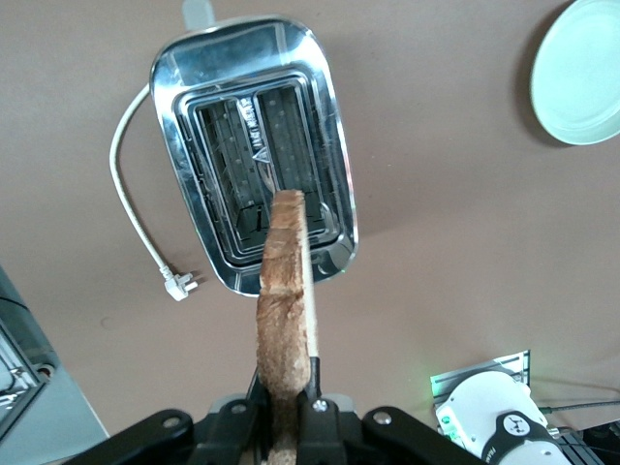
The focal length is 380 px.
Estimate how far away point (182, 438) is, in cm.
10.7
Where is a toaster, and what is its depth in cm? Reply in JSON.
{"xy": [185, 116], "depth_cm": 31.2}
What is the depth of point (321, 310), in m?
0.611
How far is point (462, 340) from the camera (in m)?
0.674
